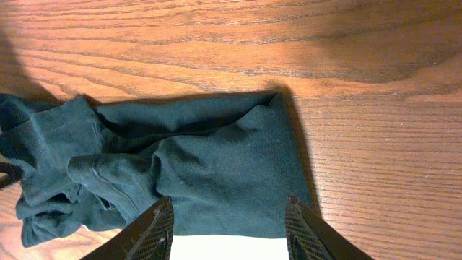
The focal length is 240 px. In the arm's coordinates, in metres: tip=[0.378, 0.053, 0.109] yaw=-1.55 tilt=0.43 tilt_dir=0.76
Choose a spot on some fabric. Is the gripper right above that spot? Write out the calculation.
Fabric: pixel (203, 151)
Where the gripper would land: (264, 159)
Offset right in the picture ≈ -0.052 m
Offset up in the picture ≈ 0.003 m
Picture right, in the arm's axes = (cos(yaw), sin(yaw)) = (cos(-1.55), sin(-1.55)) = (0.021, -1.000)
Picture up, in the arm's axes = (-sin(yaw), cos(yaw)) = (1.000, 0.021)
Move = offset right × picture right + offset up × picture up = -0.052 × (0.021, -1.000) + 0.003 × (1.000, 0.021) = (0.002, 0.052) m
New position = tip + move = (0.378, 0.053) + (0.002, 0.052) = (0.380, 0.105) m
Length of the move = √(0.002² + 0.052²) = 0.052 m
Lined up (within 0.02 m)? 0.052 ≥ 0.02, so no
